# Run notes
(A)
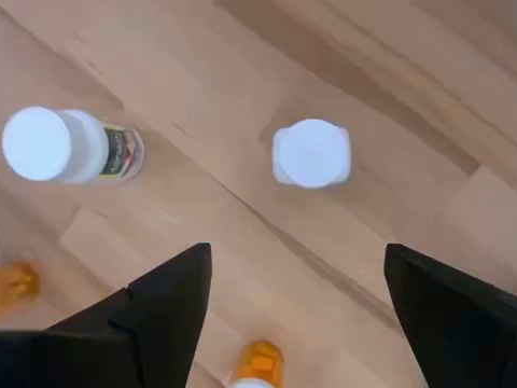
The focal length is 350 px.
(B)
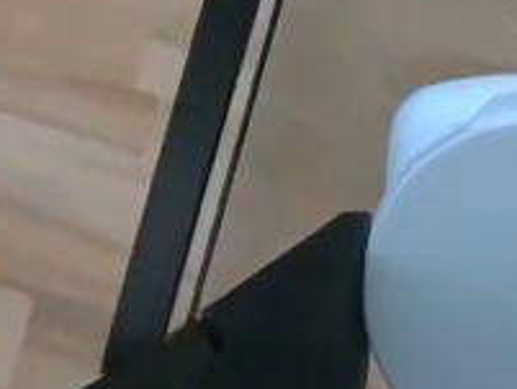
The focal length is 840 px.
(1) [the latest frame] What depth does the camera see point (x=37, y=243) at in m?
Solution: Estimated at 0.395 m.
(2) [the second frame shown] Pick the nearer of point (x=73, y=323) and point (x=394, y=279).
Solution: Point (x=394, y=279) sits closer.
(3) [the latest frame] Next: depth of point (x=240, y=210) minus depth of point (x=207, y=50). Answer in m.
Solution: My estimate is 0.033 m.
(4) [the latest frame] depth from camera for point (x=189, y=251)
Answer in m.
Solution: The depth is 0.173 m.
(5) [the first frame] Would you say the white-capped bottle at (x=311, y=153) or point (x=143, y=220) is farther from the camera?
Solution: The more distant is point (x=143, y=220).
